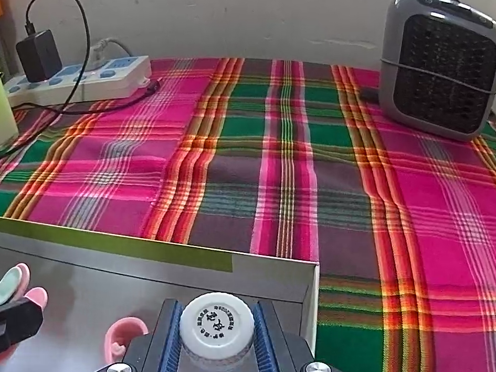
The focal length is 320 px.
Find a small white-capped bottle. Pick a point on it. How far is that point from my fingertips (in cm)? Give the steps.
Where the fingertips would meet: pixel (216, 318), depth ≈ 12.9 cm
Small white-capped bottle: pixel (216, 322), depth ≈ 11.1 cm
Forward = object depth - fingertip depth = 11.1 - 12.9 = -1.8 cm
Right of the fingertips ≈ 0.0 cm
Down from the fingertips ≈ -0.3 cm
Total distance = √(forward² + right² + down²) = √((-1.8)² + 0.0² + (-0.3)²) = 1.8 cm
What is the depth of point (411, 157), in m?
0.231
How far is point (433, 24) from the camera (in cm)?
17.9
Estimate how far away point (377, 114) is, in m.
0.278
